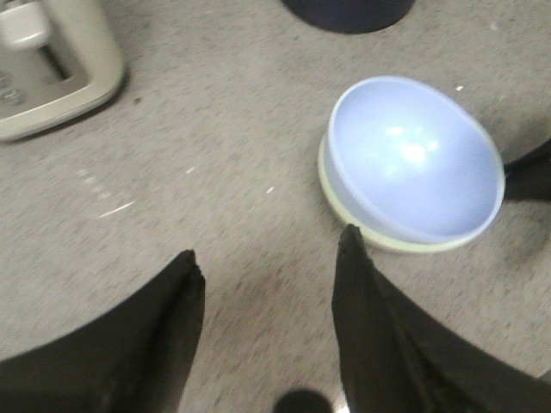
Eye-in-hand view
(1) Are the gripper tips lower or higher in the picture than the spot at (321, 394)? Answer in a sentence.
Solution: In the picture, the gripper tips appear higher than the spot at (321, 394).
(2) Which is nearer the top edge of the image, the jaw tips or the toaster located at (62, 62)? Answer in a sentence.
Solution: The toaster located at (62, 62) is nearer the top of the image than the jaw tips.
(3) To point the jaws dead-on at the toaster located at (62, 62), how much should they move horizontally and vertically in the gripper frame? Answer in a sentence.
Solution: It needs 15 centimeters left and 5 centimeters up.
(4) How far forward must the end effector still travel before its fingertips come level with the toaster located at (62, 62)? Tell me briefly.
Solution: 23 centimeters or so.
